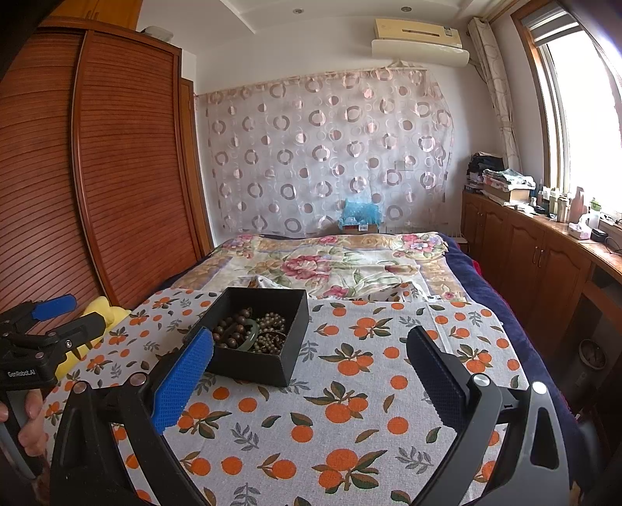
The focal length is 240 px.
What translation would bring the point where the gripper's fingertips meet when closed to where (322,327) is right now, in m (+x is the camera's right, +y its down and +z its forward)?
(0.018, 0.058, 0.211)

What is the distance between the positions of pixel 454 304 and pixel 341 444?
282 mm

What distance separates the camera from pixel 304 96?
5.664 ft

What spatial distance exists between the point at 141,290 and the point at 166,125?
897 mm

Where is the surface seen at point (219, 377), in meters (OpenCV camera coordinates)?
(-0.114, 0.145, 0.263)

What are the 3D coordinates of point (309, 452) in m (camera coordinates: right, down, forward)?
(-0.001, 0.176, 0.171)

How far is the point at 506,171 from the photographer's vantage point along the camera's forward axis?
4.067 feet

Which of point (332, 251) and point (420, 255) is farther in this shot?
point (332, 251)

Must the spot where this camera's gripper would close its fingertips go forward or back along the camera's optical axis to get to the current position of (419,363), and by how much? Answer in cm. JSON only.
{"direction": "back", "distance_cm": 4.0}

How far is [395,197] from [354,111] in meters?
0.840

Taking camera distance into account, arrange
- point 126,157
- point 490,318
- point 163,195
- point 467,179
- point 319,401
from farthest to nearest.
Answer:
point 467,179, point 163,195, point 126,157, point 490,318, point 319,401

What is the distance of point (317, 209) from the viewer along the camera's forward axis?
213.7 centimetres

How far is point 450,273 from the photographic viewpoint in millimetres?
977

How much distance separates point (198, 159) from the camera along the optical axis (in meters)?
2.054

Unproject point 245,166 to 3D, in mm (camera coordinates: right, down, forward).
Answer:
(-599, -902, 2062)

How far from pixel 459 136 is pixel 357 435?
230.7cm

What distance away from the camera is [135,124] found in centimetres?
77.8

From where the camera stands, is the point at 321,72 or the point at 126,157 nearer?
the point at 126,157

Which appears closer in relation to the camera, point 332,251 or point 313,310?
point 313,310

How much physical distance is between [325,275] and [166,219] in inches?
34.94

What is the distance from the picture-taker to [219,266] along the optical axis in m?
1.190

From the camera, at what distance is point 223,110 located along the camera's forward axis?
185.4cm

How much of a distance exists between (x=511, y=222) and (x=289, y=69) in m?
2.174

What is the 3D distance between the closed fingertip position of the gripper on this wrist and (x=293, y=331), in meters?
0.147

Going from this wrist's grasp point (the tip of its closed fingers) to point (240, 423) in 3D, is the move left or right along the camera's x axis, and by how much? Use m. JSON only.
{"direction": "left", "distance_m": 0.074}

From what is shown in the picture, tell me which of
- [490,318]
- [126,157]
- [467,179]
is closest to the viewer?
[490,318]

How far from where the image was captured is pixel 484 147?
1.578 m
